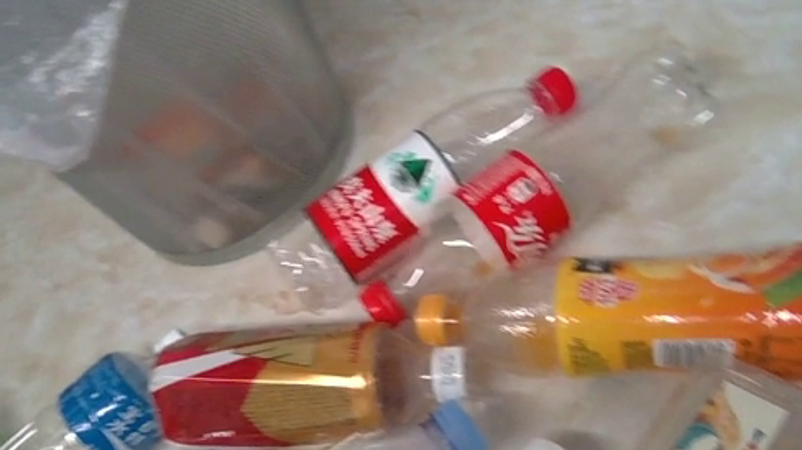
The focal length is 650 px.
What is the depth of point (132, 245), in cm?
57.4
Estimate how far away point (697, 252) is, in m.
0.365
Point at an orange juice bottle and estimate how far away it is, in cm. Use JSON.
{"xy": [774, 307], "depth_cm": 27.5}
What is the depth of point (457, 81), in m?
0.518
